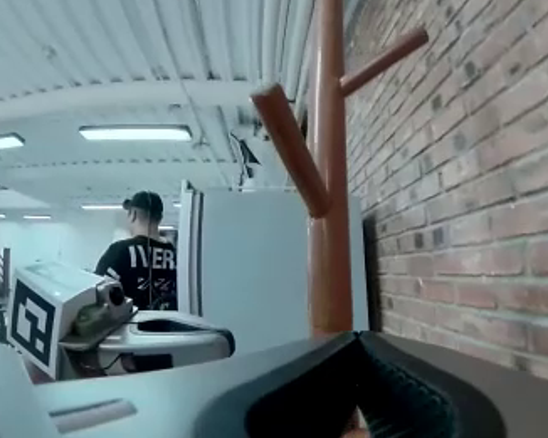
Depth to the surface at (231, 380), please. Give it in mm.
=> About 71mm from the camera.
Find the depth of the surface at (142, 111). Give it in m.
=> The surface at (142, 111) sits about 3.133m away.
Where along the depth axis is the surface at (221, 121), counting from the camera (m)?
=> The camera is 3.299m from the surface at (221, 121).
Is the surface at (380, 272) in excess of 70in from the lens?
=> No
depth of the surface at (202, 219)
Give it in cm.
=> The surface at (202, 219) sits about 76.7cm away.
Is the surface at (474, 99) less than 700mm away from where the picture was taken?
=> Yes
